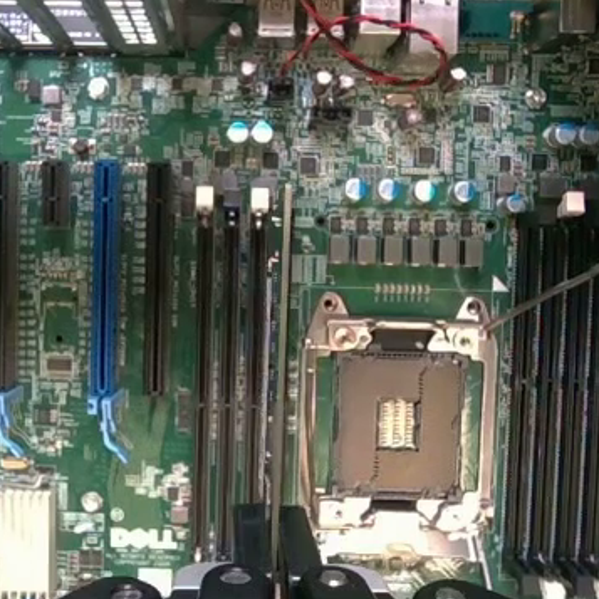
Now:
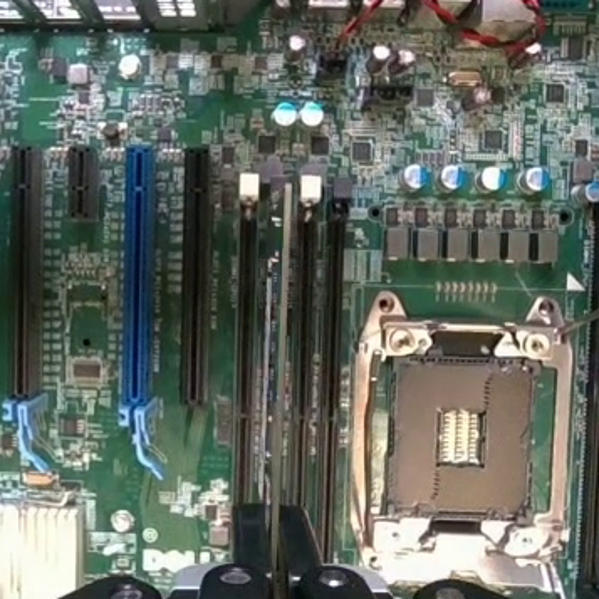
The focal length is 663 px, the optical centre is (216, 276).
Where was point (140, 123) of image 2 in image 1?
[107, 139]
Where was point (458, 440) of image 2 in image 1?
[396, 427]
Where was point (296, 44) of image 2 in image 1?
[247, 69]
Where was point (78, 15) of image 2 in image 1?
[49, 41]
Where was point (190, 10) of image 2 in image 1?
[151, 39]
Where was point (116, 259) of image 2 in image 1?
[86, 263]
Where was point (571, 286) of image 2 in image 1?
[496, 287]
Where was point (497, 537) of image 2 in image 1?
[431, 514]
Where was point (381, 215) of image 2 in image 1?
[326, 223]
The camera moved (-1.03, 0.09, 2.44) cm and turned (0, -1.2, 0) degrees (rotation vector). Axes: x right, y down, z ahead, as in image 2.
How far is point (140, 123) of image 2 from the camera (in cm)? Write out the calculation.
In image 1: (107, 139)
Lens distortion: small
Without the rotation = (107, 139) rotated by (0, 1.2, 0) degrees = (121, 139)
Parallax in x = 121 - 140 = -19 px
Pixels from centre = 121 - 216 = -95 px
Depth = (focal length · move right - pixels from centre · move ahead) / parallax = (663 · (-1.03) - (-95) · 2.44) / (-19) = (-682.89 - (-231.8)) / (-19) = -451.09 / (-19) = 23.7 cm
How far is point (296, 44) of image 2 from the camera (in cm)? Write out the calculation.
In image 1: (247, 69)
Lens distortion: small
Without the rotation = (247, 69) rotated by (0, 1.2, 0) degrees = (261, 69)
Parallax in x = 261 - 296 = -35 px
Pixels from centre = 261 - 216 = 45 px
Depth = (focal length · move right - pixels from centre · move ahead) / parallax = (663 · (-1.03) - 45 · 2.44) / (-35) = (-682.89 - 109.8) / (-35) = -792.69 / (-35) = 22.6 cm
